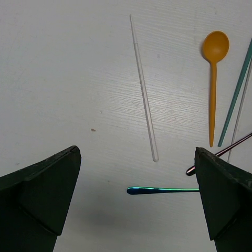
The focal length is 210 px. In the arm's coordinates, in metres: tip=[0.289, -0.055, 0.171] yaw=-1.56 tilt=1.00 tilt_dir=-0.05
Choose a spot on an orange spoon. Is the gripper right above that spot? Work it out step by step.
Orange spoon: at (213, 79)
Spot straight below the gripper: (131, 151)
Offset right in the image ≈ 0.125 m
Offset up in the image ≈ 0.113 m
Image right, in the arm's axes = (cos(yaw), sin(yaw)) = (cos(-1.56), sin(-1.56)) = (0.011, -1.000)
Image up, in the arm's axes = (-sin(yaw), cos(yaw)) = (1.000, 0.011)
Move = offset right * image right + offset up * image up = 0.125 * (0.011, -1.000) + 0.113 * (1.000, 0.011) = (0.114, -0.124) m
New position = tip + move = (0.289, -0.055) + (0.114, -0.124) = (0.403, -0.179) m
Distance to move = sqrt(0.114^2 + (-0.124)^2) = 0.168 m
Lined up (within 0.02 m)? 0.168 >= 0.02, so no
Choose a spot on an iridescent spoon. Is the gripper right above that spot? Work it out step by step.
Iridescent spoon: at (159, 189)
Spot straight below the gripper: (131, 151)
Offset right in the image ≈ 0.042 m
Offset up in the image ≈ -0.056 m
Image right, in the arm's axes = (cos(yaw), sin(yaw)) = (cos(-1.56), sin(-1.56)) = (0.011, -1.000)
Image up, in the arm's axes = (-sin(yaw), cos(yaw)) = (1.000, 0.011)
Move = offset right * image right + offset up * image up = 0.042 * (0.011, -1.000) + (-0.056) * (1.000, 0.011) = (-0.056, -0.043) m
New position = tip + move = (0.289, -0.055) + (-0.056, -0.043) = (0.233, -0.098) m
Distance to move = sqrt((-0.056)^2 + (-0.043)^2) = 0.071 m
Lined up (within 0.02 m)? 0.071 >= 0.02, so no
